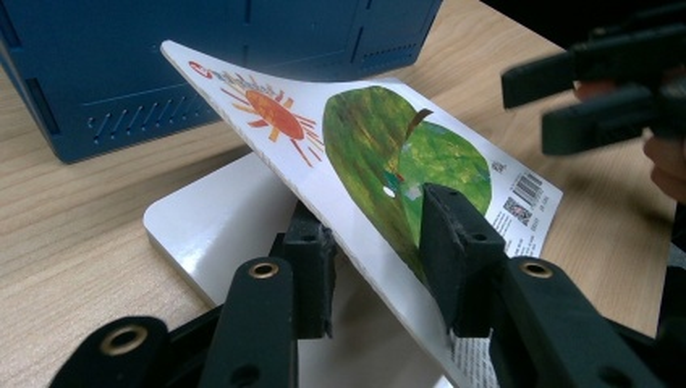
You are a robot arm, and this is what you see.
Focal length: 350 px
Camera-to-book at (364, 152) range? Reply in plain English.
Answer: From the lens, the book at (364, 152) is about 14.8 centimetres away.
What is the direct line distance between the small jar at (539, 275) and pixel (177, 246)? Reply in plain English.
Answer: I can't tell, because I don't see any small jar.
